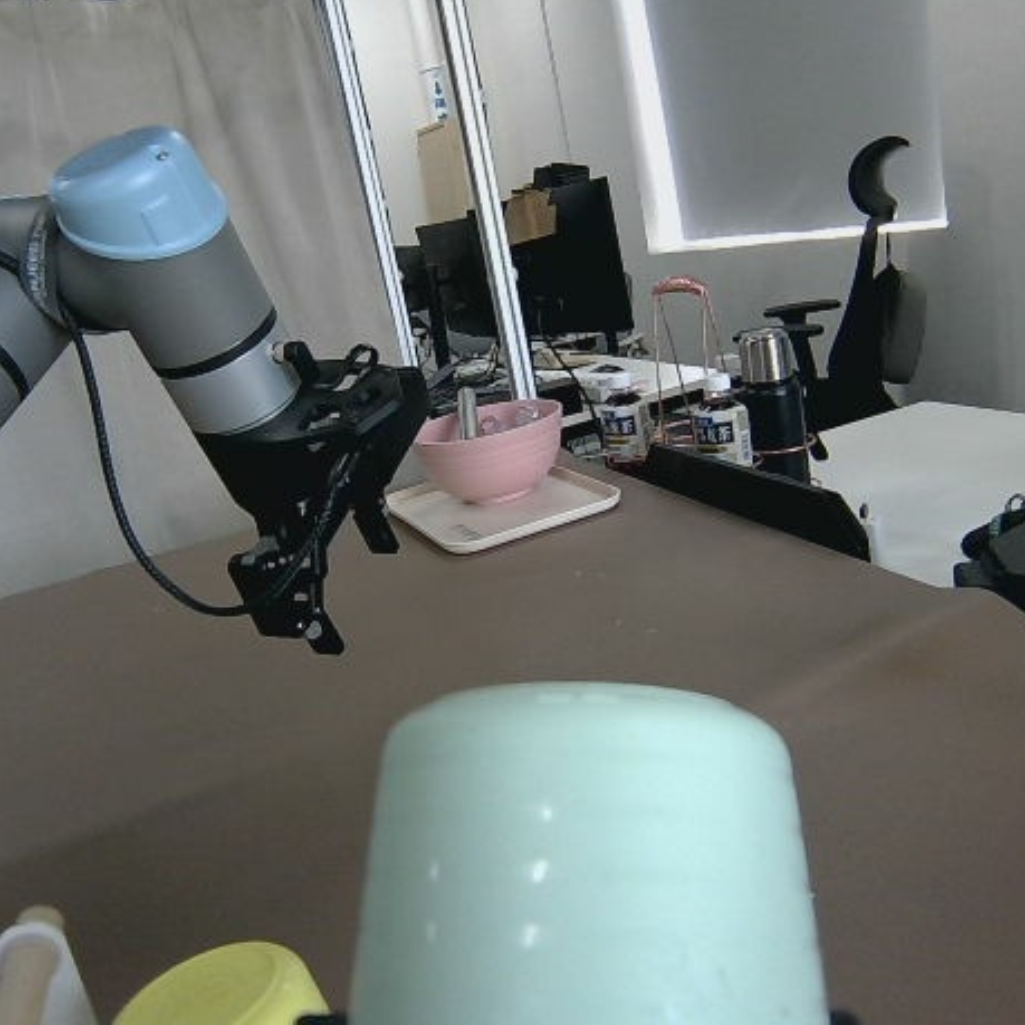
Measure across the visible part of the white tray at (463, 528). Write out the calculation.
Actual span ≈ 25.6 cm
Edges: (407, 522), (620, 497)
Span in pixels = √((620 - 407)² + (522 - 497)²) = 214 px
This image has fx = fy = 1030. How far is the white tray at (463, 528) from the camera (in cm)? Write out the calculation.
Depth = focal length · actual span / span in pixels = 1030 · 25.6 / 214 = 123.2 cm
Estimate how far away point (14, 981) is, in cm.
28.0
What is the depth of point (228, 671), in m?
0.931
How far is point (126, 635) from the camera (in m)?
1.084
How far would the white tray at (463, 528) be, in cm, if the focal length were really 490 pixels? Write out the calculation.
Depth = focal length · actual span / span in pixels = 490 · 25.6 / 214 = 58.6 cm
